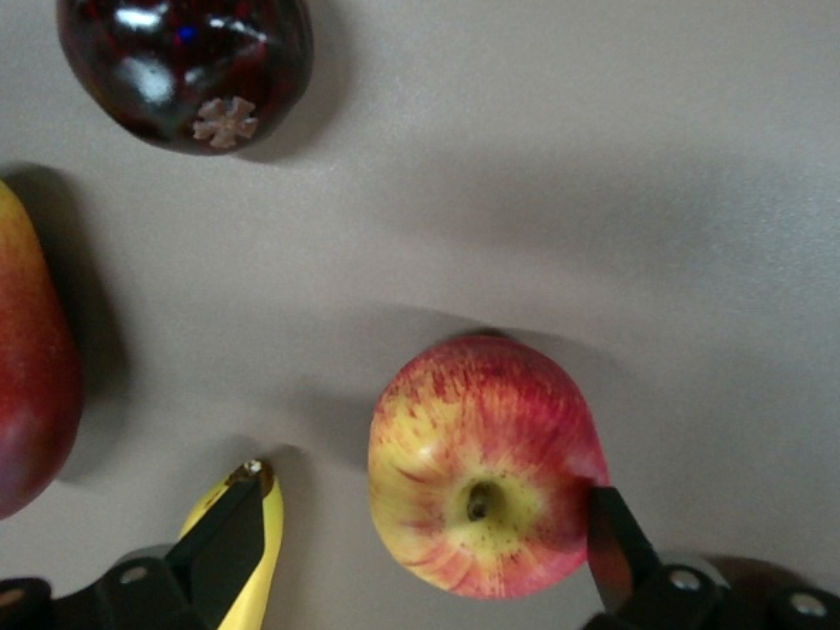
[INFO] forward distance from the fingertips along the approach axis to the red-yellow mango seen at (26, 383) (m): 0.006
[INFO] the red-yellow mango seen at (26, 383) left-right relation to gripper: left
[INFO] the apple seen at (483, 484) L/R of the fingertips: right
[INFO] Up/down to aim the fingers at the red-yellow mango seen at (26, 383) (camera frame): up
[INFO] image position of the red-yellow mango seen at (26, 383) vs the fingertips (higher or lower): higher
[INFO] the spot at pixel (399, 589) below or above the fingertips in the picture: below
